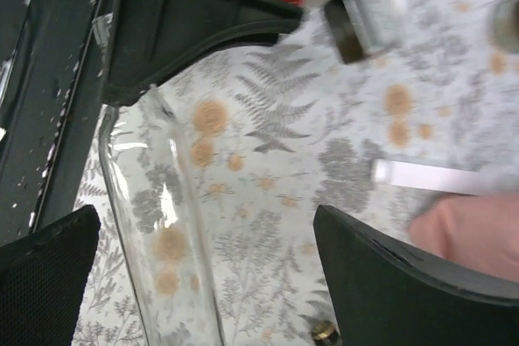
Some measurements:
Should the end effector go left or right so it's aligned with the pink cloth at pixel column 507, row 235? right
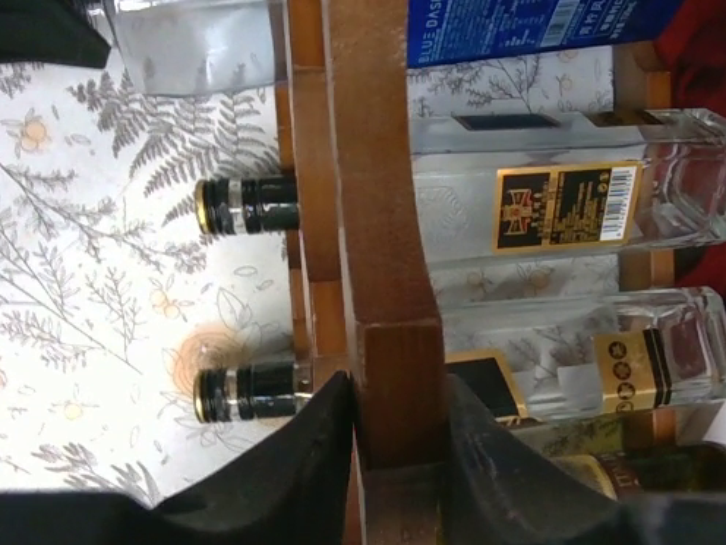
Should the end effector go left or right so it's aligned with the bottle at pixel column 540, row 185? right
